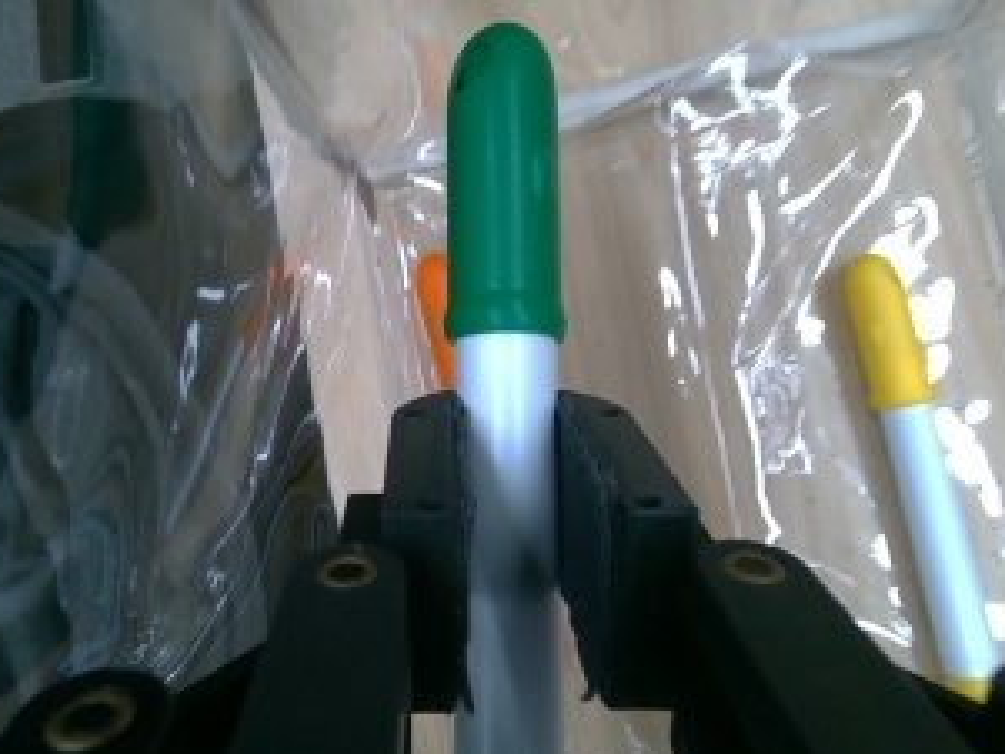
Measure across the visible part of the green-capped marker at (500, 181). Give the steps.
Actual span ~ 1.8 cm
Edges: (449, 181), (555, 181)
Span in pixels = 555 - 449 = 106 px
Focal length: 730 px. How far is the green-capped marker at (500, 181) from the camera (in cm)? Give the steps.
Depth = focal length * actual span / span in pixels = 730 * 1.8 / 106 = 12.4 cm
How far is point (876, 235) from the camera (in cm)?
22.5
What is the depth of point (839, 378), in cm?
22.5
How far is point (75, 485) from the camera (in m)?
0.26
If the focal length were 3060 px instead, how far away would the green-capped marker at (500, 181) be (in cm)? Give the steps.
Depth = focal length * actual span / span in pixels = 3060 * 1.8 / 106 = 52.0 cm
